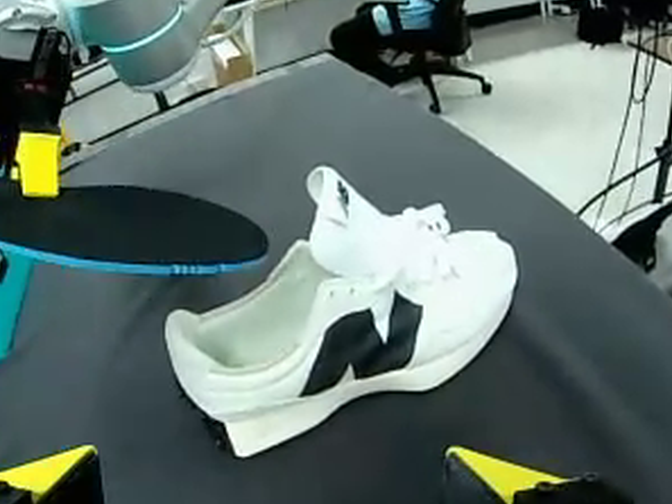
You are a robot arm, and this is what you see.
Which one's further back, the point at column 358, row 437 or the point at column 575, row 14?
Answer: point at column 575, row 14
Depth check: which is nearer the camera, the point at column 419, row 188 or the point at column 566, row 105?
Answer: point at column 419, row 188
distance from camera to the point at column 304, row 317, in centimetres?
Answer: 37.5
